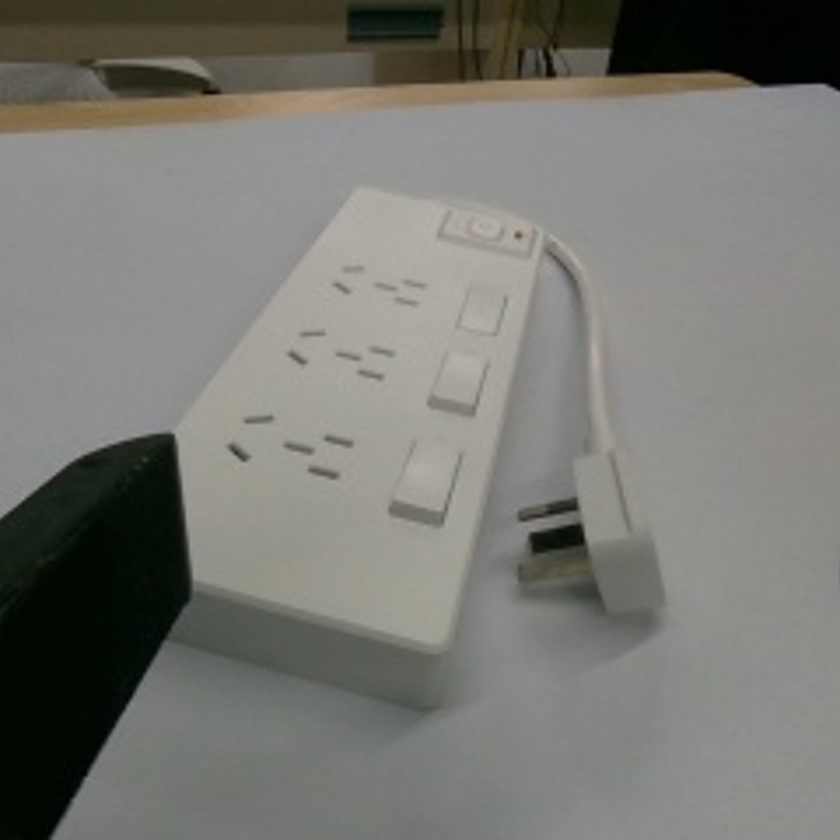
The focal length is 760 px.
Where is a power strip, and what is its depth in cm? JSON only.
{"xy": [337, 432], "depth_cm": 21.1}
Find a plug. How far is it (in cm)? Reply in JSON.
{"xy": [596, 551], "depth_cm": 18.9}
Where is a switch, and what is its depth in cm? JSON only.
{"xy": [432, 467], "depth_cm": 20.5}
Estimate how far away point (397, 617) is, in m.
0.170
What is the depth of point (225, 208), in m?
0.351
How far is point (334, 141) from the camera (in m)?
0.425
